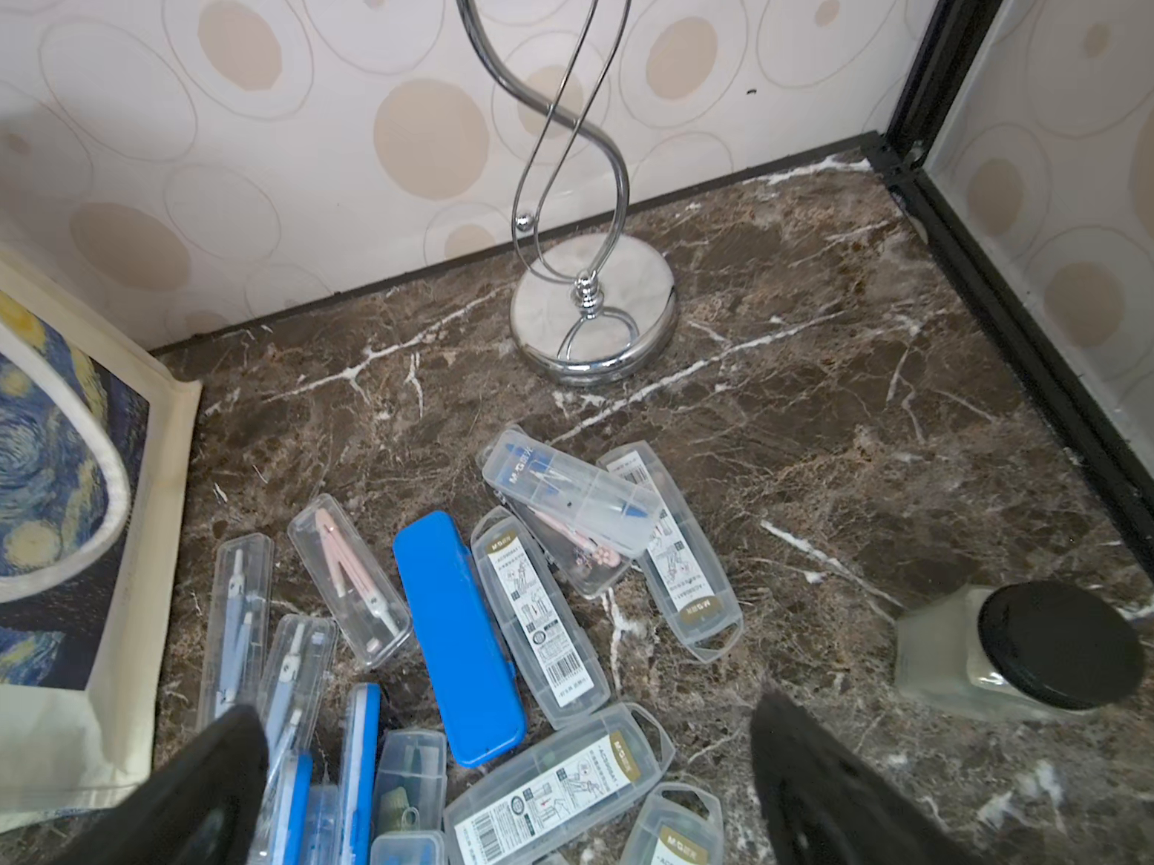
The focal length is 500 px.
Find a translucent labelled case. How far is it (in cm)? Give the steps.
Pixel: (361, 598)
Endpoints: (310, 503), (393, 652)
Apparent span = √((393 - 310)² + (652 - 503)²) = 171 px
Physical span ≈ 13.8 cm
Distance = focal length × physical span / apparent span = 500 × 13.8 / 171 = 40.4 cm
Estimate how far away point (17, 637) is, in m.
0.305
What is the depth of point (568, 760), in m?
0.290
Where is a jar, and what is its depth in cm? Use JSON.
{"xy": [1029, 650], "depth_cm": 18.8}
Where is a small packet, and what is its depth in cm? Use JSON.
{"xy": [237, 619], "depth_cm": 39.5}
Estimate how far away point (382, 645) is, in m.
0.355
